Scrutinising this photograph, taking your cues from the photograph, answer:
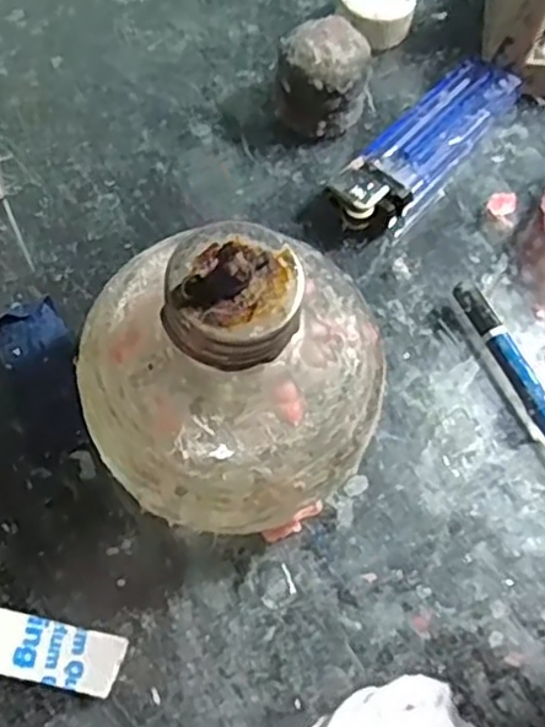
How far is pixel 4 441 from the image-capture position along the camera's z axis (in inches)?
8.72

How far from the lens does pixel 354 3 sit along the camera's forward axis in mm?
282

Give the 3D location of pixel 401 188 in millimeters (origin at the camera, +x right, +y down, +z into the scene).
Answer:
(41, -56, 251)

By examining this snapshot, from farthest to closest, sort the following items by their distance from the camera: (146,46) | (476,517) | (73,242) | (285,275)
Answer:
(146,46) → (73,242) → (476,517) → (285,275)

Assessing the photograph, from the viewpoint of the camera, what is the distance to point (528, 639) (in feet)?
0.697

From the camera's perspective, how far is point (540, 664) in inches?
8.30

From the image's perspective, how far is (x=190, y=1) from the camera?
0.301 metres

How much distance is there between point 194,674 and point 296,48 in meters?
0.189

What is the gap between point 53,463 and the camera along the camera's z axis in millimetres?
219

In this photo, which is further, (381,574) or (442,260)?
(442,260)

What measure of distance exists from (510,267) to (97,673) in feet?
0.553

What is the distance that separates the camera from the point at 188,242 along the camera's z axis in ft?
0.541

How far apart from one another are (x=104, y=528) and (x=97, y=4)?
8.09 inches

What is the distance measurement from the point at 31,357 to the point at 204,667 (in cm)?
9.8

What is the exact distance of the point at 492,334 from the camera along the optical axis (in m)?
0.239

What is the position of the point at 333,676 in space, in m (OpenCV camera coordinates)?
(0.014, 0.076, 0.204)

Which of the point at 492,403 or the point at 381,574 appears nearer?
the point at 381,574

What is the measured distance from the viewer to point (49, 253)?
248mm

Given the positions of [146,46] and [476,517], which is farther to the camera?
[146,46]

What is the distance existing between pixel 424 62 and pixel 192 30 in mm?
89

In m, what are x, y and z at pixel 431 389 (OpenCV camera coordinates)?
(0.046, 0.007, 0.237)

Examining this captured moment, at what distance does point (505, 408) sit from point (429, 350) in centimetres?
2.6

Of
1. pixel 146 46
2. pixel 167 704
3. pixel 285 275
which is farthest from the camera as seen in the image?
pixel 146 46
